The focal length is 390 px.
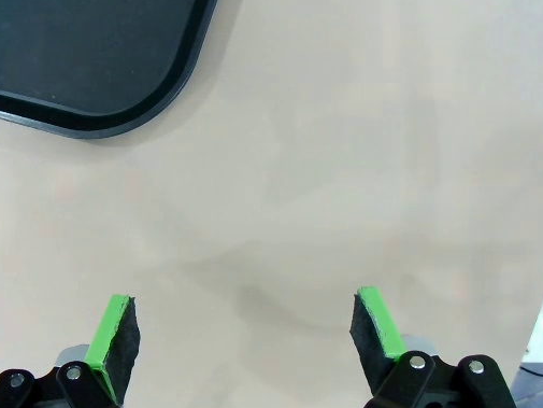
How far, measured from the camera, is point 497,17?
0.24m

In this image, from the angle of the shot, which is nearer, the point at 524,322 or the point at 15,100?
the point at 15,100

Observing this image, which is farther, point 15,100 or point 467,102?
point 467,102

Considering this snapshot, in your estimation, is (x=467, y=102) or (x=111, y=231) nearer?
(x=111, y=231)

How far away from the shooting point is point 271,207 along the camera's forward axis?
21.6 centimetres

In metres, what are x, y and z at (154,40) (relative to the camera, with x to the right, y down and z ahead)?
(-0.065, -0.093, 0.200)

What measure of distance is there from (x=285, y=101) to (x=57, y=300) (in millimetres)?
177

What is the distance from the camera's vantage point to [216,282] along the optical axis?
0.701 feet

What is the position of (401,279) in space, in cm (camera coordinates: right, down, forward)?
(8.1, 4.7, 23.0)

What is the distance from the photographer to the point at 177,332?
0.21m

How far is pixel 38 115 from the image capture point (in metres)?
0.19

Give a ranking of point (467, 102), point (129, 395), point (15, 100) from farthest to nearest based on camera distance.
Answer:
1. point (467, 102)
2. point (129, 395)
3. point (15, 100)

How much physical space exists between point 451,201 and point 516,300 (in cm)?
10.1

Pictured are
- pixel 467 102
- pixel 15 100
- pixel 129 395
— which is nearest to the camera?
pixel 15 100

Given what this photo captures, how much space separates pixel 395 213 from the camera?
0.23 metres

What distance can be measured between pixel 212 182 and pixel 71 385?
0.472 ft

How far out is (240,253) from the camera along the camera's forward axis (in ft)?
0.70

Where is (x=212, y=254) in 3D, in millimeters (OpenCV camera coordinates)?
(-33, 28, 213)

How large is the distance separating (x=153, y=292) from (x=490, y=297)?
0.739 ft

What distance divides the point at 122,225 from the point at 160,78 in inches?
3.34

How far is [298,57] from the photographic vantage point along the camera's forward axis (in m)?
0.21

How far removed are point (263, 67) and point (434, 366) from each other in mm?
177

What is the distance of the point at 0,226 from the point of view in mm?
193
